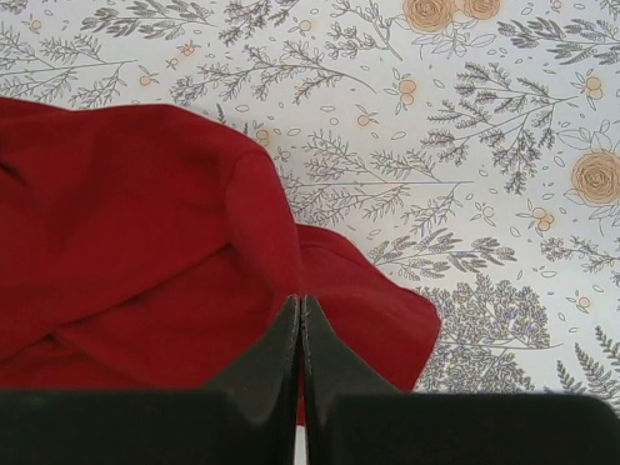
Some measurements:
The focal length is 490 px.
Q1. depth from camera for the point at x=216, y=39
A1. 0.393 m or so.

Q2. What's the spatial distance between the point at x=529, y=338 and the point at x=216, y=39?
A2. Just about 0.330 m.

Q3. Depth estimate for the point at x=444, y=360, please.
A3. The point at x=444, y=360 sits about 0.357 m away.

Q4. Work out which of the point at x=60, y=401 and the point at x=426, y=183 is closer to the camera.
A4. The point at x=60, y=401.

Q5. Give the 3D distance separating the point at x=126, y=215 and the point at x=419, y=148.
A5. It comes to 0.223 m.

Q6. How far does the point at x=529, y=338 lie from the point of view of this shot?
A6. About 0.355 m.

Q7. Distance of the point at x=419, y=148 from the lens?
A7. I'd say 0.374 m.

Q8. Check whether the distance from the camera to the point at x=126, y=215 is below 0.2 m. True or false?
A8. false

